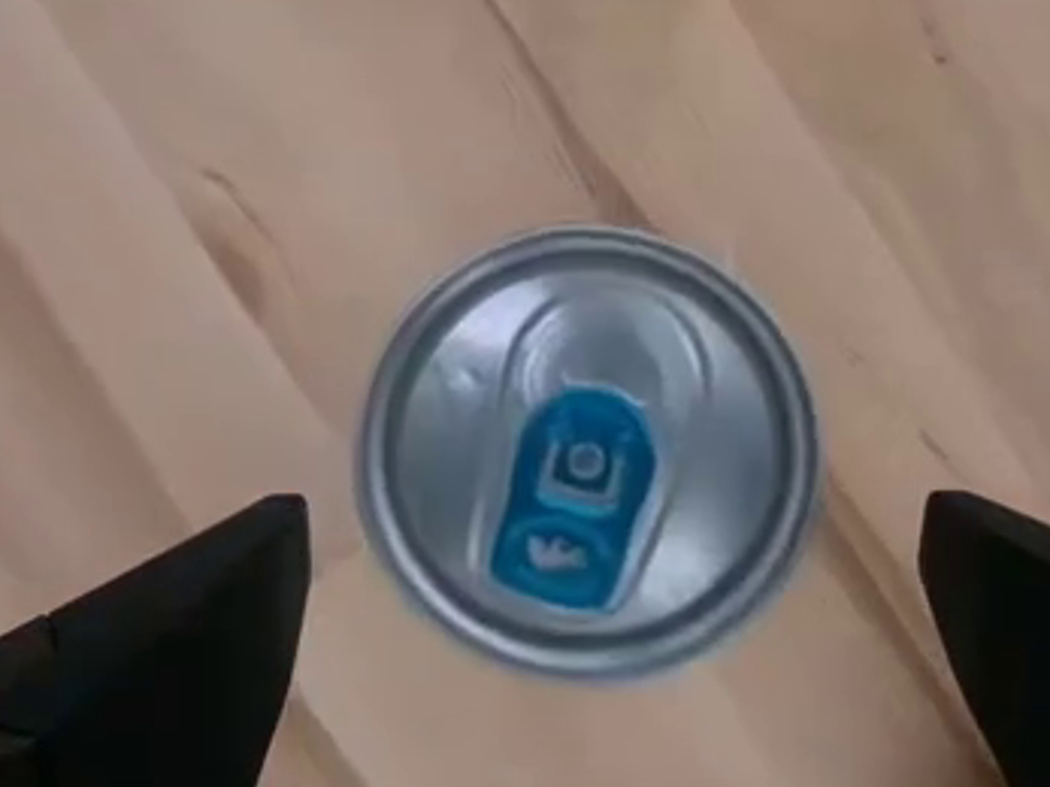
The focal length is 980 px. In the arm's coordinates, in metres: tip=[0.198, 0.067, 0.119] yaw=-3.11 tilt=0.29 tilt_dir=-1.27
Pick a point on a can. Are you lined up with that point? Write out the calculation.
Can: at (585, 476)
Spot straight below the gripper: (618, 388)
Error right in the picture ≈ -0.009 m
Error up in the picture ≈ -0.023 m
Picture right, in the arm's axes = (cos(yaw), sin(yaw)) = (cos(-3.11), sin(-3.11)) = (-1.000, -0.032)
Picture up, in the arm's axes = (-sin(yaw), cos(yaw)) = (0.032, -1.000)
Move = error right × picture right + error up × picture up = -0.009 × (-1.000, -0.032) + (-0.023) × (0.032, -1.000) = (0.008, 0.023) m
Target = tip + move = (0.198, 0.067) + (0.008, 0.023) = (0.206, 0.090) m
Length of the move = √(0.008² + 0.023²) = 0.024 m
Lined up (within 0.02 m)? 0.024 ≥ 0.02, so no
